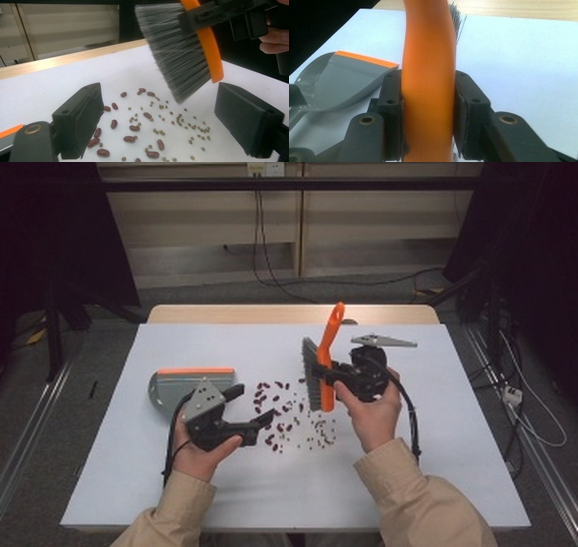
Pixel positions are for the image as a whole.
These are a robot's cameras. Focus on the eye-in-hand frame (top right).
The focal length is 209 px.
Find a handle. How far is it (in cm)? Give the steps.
Location: (428, 46)
Edge pixels: (401, 75), (454, 73)
Apparent span = √((454 - 401)² + (75 - 73)²) = 53 px
Physical span ≈ 2.2 cm
Depth = focal length · physical span / apparent span = 209 · 2.2 / 53 = 8.7 cm
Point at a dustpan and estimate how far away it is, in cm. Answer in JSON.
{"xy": [336, 82], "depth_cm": 39.2}
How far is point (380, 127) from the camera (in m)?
0.066
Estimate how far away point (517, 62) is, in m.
0.281
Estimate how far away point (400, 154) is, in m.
0.084
